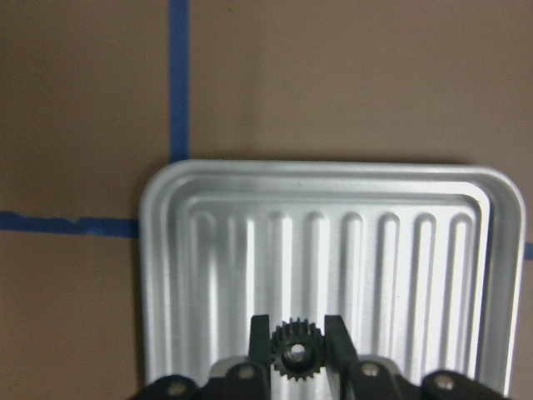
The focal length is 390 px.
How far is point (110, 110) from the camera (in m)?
0.195
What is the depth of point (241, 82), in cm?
19.7
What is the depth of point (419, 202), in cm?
20.7
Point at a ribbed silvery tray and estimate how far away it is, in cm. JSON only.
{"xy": [408, 250], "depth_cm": 21.0}
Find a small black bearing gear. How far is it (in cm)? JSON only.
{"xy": [296, 343], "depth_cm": 13.9}
